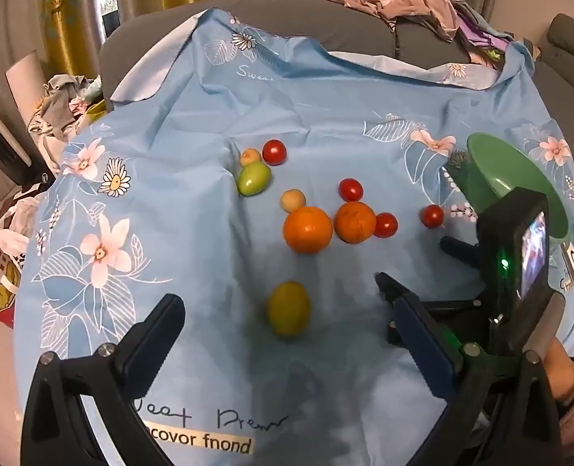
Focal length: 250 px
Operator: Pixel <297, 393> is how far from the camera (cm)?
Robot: I'd estimate 14.9 centimetres.
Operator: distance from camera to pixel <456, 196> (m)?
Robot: 0.259 metres.
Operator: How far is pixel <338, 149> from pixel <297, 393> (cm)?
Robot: approx 30.1 centimetres
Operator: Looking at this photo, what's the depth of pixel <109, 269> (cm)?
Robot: 21.9 centimetres, roughly.
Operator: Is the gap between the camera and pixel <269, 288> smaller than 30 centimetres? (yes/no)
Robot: Yes.
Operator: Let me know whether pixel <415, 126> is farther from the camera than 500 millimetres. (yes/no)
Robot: No.
